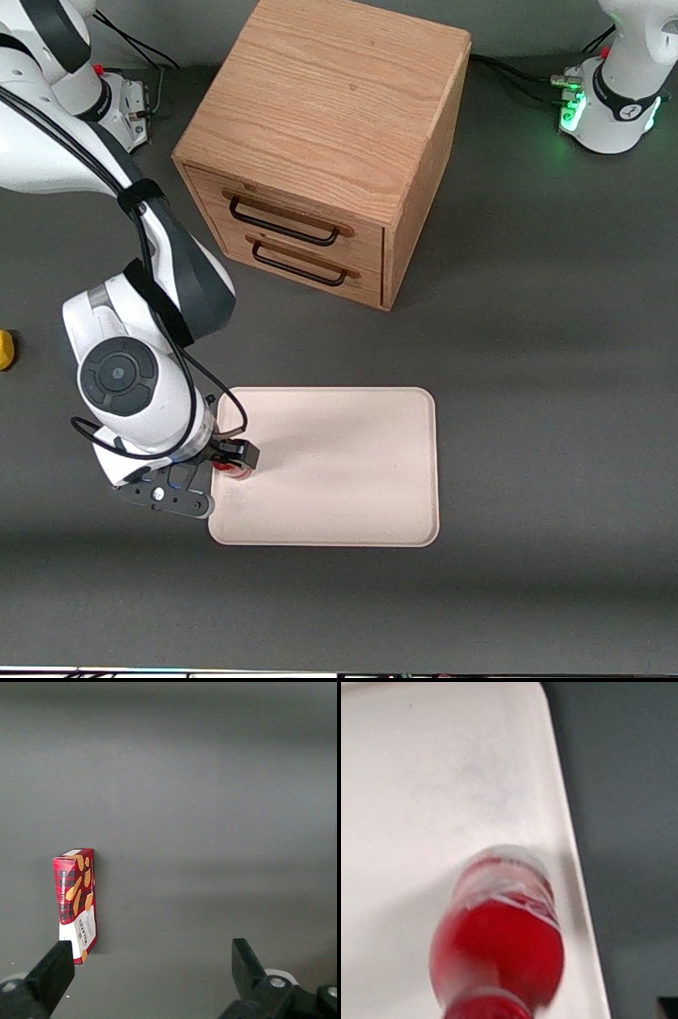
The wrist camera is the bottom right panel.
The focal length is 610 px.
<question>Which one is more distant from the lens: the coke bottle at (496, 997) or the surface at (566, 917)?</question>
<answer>The surface at (566, 917)</answer>
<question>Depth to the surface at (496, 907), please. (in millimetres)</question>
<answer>224 millimetres</answer>
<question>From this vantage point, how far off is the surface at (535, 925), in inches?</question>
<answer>8.7 inches</answer>
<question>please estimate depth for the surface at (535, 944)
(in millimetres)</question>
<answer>216 millimetres</answer>
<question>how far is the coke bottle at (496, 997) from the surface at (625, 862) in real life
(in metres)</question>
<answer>0.181 metres</answer>
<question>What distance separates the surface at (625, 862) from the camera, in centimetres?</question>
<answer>33.7 centimetres</answer>
